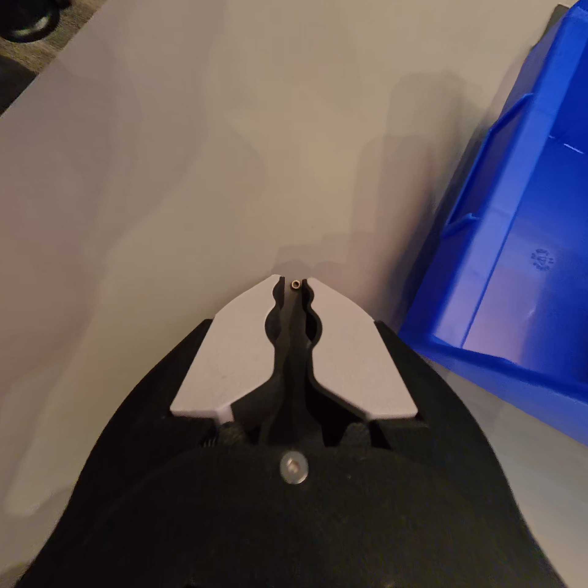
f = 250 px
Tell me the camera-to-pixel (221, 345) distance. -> 8.4 cm
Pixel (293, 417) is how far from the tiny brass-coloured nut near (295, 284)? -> 7.5 cm
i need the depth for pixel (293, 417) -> 13.6 cm
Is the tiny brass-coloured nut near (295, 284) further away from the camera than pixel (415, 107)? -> no
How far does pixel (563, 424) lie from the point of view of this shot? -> 11.4 cm
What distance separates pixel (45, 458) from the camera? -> 12.4 cm
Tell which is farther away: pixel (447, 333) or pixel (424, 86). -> pixel (424, 86)
